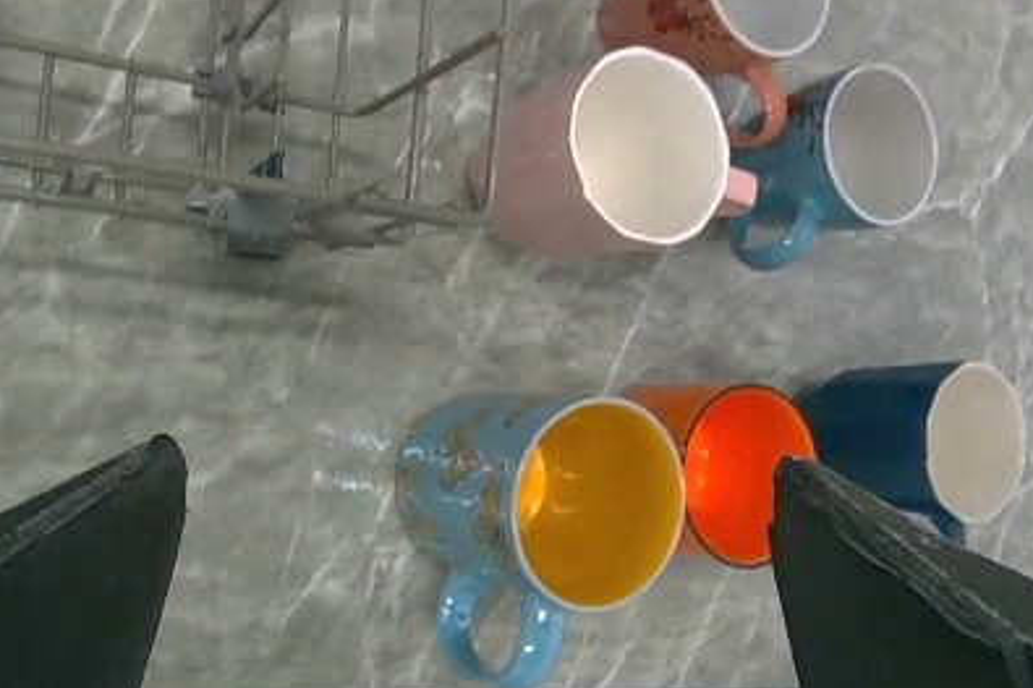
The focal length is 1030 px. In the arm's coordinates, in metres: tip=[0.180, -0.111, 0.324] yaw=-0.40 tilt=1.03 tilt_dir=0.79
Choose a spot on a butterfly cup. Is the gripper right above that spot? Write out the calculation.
Butterfly cup: at (560, 503)
Going straight down, the gripper lands at: (97, 418)
Error right in the picture ~ 0.192 m
Error up in the picture ~ -0.038 m
Picture right, in the arm's axes = (cos(yaw), sin(yaw)) = (cos(-0.40), sin(-0.40)) = (0.921, -0.389)
Picture up, in the arm's axes = (-sin(yaw), cos(yaw)) = (0.389, 0.921)
Move = error right * picture right + error up * picture up = 0.192 * (0.921, -0.389) + (-0.038) * (0.389, 0.921) = (0.162, -0.110) m
Target = tip + move = (0.180, -0.111) + (0.162, -0.110) = (0.342, -0.221) m
Distance to move = sqrt(0.162**2 + (-0.110)**2) = 0.196 m
Lined up (within 0.02 m)? 0.196 >= 0.02, so no
